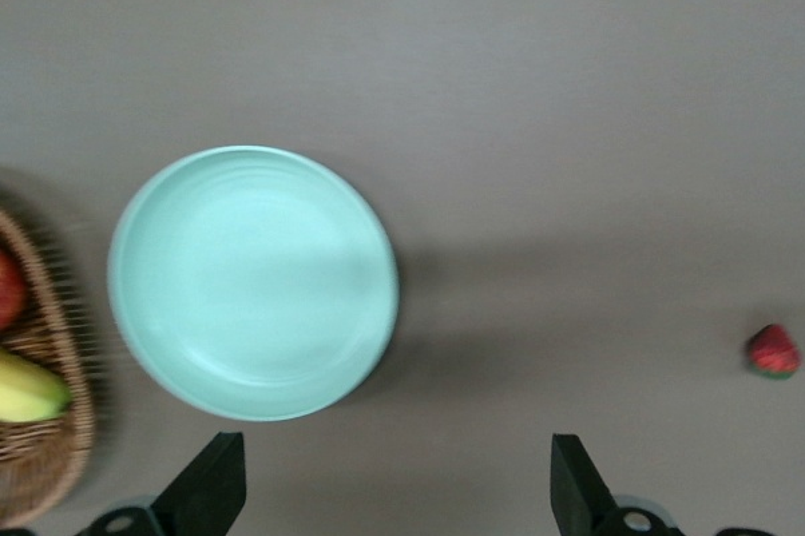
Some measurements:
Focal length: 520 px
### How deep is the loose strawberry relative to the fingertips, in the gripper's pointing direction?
approximately 204 millimeters

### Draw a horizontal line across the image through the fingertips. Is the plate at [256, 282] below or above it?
above

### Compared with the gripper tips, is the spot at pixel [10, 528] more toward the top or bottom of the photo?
bottom

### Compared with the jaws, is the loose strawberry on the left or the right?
right

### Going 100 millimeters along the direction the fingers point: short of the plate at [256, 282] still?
yes

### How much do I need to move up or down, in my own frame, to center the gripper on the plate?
up by 18 millimeters

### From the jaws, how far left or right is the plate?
left by 120 millimeters

